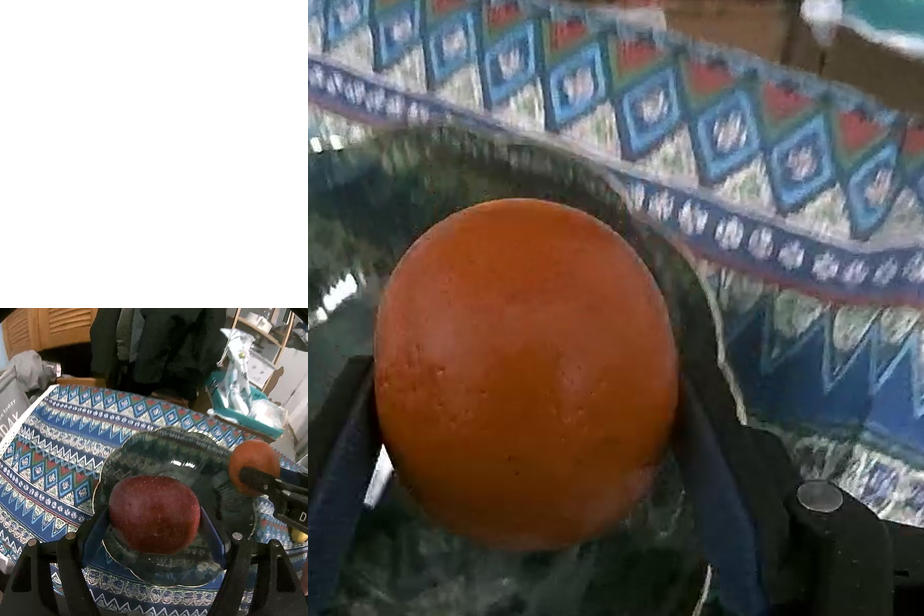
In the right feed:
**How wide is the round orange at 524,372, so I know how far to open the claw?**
Just about 5.1 cm.

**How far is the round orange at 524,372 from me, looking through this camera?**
Roughly 9.1 cm.

